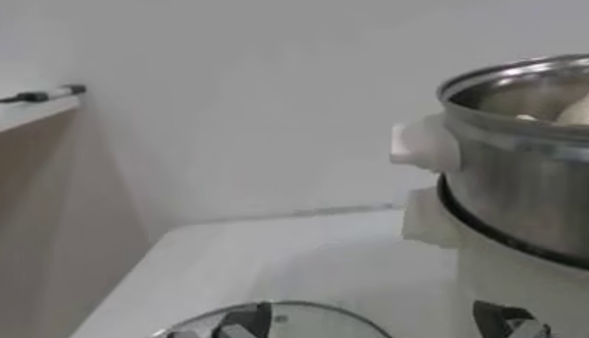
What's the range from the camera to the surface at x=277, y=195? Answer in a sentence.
The camera is 30.1 inches from the surface at x=277, y=195.
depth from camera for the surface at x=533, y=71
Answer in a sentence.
It's about 16.8 inches away.
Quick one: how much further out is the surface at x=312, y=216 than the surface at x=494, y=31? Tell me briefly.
Close to 4.5 inches.
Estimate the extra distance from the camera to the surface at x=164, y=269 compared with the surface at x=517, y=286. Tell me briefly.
About 15.1 inches.
